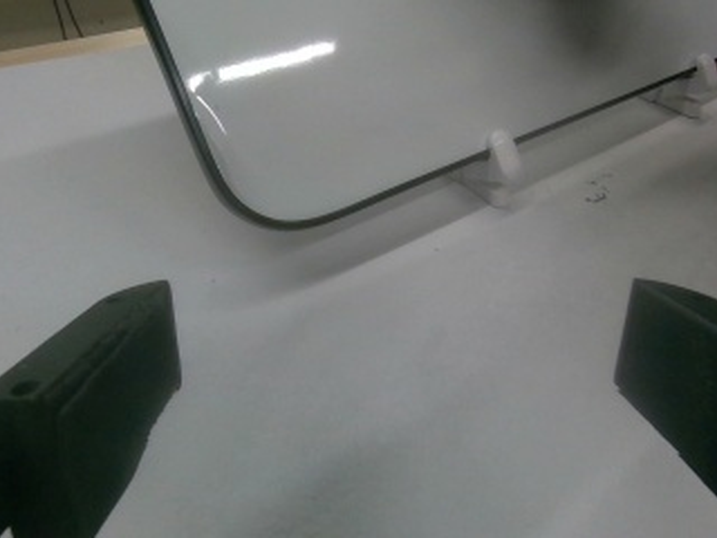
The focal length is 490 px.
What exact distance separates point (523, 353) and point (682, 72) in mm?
219

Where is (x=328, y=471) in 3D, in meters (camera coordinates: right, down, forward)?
(-0.009, 0.062, 0.148)

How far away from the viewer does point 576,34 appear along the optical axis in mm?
243

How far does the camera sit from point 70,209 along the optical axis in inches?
8.94

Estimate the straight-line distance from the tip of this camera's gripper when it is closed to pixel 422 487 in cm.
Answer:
6.7

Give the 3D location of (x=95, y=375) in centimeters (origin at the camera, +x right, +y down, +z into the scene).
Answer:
(-3.7, 1.5, 6.7)

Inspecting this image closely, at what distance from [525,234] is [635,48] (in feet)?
0.433

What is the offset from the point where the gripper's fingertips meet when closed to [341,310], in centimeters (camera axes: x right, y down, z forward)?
(-1.4, 0.9, 7.8)

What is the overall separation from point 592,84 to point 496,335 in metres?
0.151

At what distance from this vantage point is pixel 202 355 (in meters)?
0.175

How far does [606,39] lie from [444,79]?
109 mm

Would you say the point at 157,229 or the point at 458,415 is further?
the point at 157,229

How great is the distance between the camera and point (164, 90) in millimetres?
307

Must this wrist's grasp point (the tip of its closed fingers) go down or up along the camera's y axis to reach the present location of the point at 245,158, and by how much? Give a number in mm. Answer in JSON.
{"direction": "up", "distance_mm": 47}

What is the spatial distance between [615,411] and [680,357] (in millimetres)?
102

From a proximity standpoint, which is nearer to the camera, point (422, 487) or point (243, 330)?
point (422, 487)

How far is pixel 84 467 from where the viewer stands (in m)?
0.064

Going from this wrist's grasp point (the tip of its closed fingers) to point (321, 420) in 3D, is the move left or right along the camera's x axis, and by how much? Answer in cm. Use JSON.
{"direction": "left", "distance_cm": 2.0}

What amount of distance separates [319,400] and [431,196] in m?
0.121

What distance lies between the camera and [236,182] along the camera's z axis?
0.558 ft

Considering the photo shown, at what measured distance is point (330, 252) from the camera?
213 mm

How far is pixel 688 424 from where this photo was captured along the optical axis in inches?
2.95

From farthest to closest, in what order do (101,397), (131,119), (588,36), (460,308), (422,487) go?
(131,119)
(588,36)
(460,308)
(422,487)
(101,397)

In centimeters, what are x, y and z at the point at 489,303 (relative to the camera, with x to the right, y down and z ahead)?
(5.2, 1.4, 19.5)

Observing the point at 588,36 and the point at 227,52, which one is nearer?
the point at 227,52

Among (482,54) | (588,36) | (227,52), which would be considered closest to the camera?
(227,52)

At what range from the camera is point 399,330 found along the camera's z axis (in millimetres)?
185
